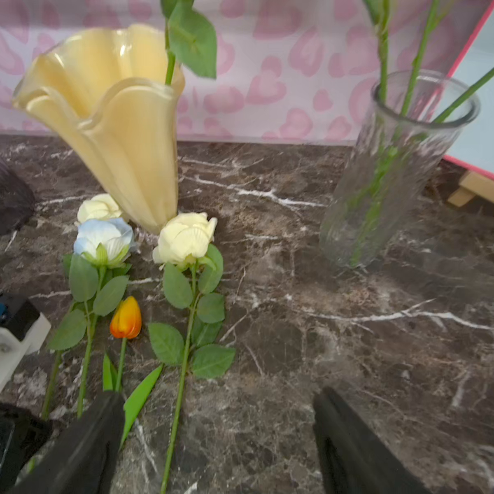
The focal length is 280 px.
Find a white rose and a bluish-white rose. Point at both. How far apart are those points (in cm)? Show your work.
White rose: pixel (187, 232), depth ≈ 34.9 cm
Bluish-white rose: pixel (105, 239), depth ≈ 34.6 cm
Gap across the image ≈ 10.3 cm
Depth gap = 34.9 - 34.6 = 0.3 cm
Distance = √(gap across the image² + depth gap²) = √(10.3² + 0.3²) = 10.3 cm
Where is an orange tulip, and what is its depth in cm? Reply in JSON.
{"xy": [127, 320], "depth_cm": 31.9}
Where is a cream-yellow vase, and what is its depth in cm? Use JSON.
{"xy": [91, 88], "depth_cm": 28.2}
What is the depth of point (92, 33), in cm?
26.9
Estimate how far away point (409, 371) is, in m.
0.297
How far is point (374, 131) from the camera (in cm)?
23.9
